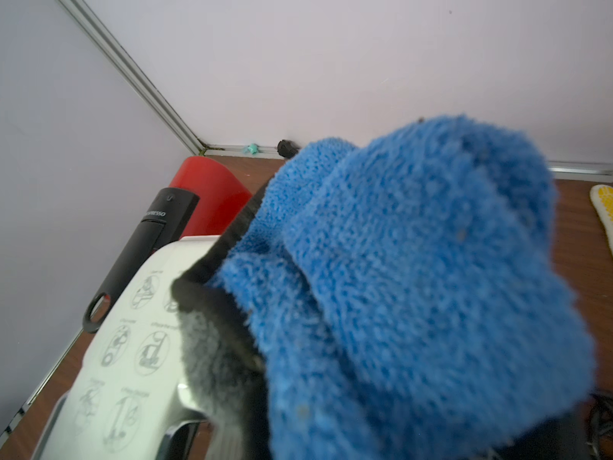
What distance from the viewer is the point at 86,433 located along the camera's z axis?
5.22 inches

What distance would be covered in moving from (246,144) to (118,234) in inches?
14.73

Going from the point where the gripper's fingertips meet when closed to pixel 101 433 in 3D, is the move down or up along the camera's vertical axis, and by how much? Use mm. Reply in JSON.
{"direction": "down", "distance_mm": 44}

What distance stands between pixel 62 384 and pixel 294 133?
64.2cm

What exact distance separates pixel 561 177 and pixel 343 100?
33.6 cm

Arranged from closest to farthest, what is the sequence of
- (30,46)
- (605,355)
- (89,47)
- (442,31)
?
(605,355), (442,31), (30,46), (89,47)

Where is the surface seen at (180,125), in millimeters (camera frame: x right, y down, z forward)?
(-341, -265, 702)

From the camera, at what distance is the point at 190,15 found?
427 mm

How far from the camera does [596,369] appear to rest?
247mm

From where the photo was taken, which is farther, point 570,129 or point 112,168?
point 112,168

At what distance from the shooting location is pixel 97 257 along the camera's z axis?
60.0 cm

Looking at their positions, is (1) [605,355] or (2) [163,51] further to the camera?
(2) [163,51]

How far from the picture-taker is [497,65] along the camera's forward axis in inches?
12.10

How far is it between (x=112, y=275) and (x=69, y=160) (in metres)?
0.44

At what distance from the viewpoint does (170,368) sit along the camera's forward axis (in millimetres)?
138

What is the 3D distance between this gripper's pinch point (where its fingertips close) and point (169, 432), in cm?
8.6

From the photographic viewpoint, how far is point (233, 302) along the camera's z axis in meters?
0.06

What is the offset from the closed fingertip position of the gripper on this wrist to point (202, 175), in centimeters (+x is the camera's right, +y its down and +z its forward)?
(-12.9, -11.3, 22.1)

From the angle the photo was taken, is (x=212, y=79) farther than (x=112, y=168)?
No

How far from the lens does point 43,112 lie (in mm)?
492

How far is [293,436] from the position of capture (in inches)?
1.63

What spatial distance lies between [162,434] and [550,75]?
1.531 ft

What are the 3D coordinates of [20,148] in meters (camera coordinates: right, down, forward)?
(-0.520, -0.137, 0.475)

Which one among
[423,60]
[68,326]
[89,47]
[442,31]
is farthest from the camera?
[68,326]

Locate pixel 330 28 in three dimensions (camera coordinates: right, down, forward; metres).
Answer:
(0.033, -0.257, 0.353)

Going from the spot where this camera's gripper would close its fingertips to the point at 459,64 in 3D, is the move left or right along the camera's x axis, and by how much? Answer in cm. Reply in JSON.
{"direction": "right", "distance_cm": 19.1}

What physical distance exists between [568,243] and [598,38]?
205 millimetres
